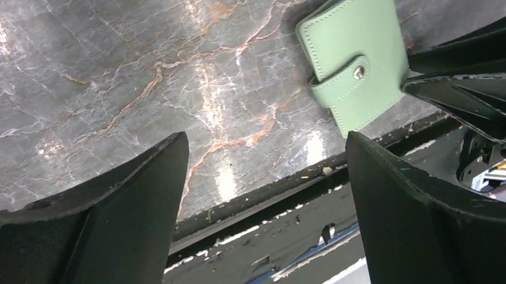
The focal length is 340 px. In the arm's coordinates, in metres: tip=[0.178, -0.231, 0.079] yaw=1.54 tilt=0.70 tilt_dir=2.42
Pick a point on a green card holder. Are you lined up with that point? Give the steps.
Green card holder: at (349, 34)
Where the gripper would land if lowered straight down: (212, 92)
Offset right in the image ≈ 0.091 m
Offset up in the image ≈ 0.031 m
Image right, in the arm's axes = (cos(yaw), sin(yaw)) = (cos(1.54), sin(1.54)) = (0.031, 1.000)
Image up, in the arm's axes = (-sin(yaw), cos(yaw)) = (-1.000, 0.031)
Move = offset right × image right + offset up × image up = 0.091 × (0.031, 1.000) + 0.031 × (-1.000, 0.031) = (-0.028, 0.092) m
Goal = tip + move = (0.178, -0.231) + (-0.028, 0.092) = (0.150, -0.139) m
Distance to move = √((-0.028)² + 0.092²) = 0.096 m
Lined up (within 0.02 m)? 0.096 ≥ 0.02, so no
